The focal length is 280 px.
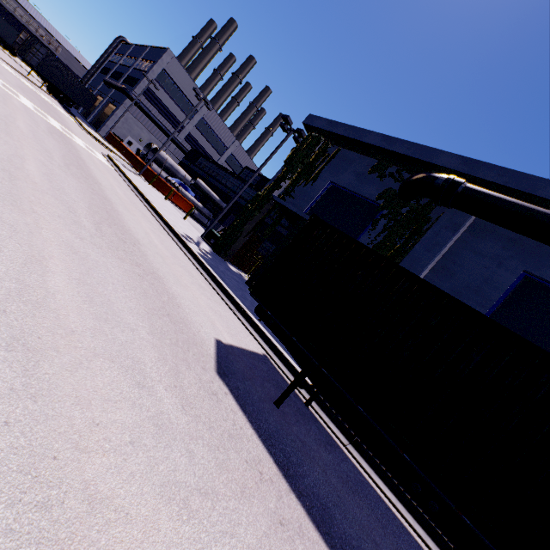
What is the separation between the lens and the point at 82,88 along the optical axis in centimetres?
3588

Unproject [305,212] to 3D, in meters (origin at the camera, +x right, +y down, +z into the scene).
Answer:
(1.79, -3.66, 16.17)

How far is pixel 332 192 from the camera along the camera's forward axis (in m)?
15.9

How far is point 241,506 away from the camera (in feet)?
9.09

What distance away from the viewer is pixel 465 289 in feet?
35.6

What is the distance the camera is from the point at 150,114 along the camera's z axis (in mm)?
39188

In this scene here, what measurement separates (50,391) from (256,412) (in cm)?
307

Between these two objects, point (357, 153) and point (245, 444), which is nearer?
point (245, 444)

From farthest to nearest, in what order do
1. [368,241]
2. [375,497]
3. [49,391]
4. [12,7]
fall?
[12,7] → [368,241] → [375,497] → [49,391]

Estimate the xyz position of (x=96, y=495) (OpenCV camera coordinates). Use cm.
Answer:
(-126, 156, 194)

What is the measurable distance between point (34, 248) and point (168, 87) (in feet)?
153

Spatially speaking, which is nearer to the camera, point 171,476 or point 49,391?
point 49,391

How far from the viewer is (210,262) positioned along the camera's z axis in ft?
42.1

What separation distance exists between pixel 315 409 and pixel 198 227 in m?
23.2

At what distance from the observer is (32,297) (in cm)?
309

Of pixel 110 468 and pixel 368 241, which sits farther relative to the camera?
pixel 368 241

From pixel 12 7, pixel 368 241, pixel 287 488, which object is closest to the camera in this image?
pixel 287 488

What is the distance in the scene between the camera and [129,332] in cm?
389

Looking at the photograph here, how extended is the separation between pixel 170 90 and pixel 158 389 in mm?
48783

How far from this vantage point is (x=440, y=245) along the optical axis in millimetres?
11422

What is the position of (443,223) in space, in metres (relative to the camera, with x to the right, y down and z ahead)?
(7.18, -2.17, 11.69)

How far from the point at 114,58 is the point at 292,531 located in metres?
70.7

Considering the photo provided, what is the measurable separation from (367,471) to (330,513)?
2565 millimetres
